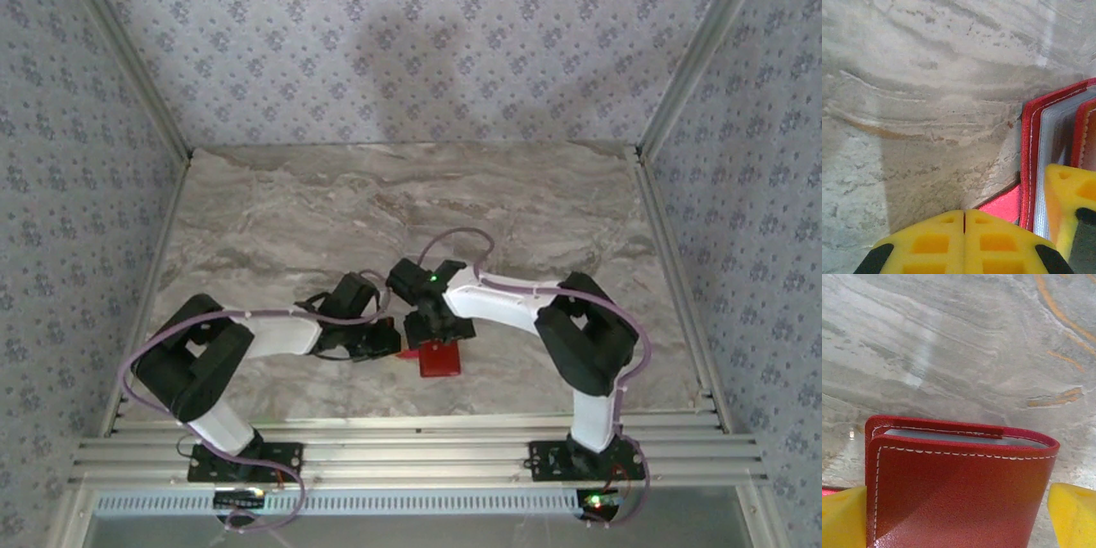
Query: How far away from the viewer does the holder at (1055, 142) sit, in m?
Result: 0.098 m
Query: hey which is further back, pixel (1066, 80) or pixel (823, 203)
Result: pixel (1066, 80)
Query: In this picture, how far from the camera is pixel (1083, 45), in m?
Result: 0.118 m
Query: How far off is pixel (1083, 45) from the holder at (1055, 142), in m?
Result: 0.060 m
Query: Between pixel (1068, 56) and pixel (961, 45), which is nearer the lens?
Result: pixel (961, 45)
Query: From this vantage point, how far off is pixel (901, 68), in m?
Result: 0.062 m
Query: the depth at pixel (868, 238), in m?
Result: 0.070 m
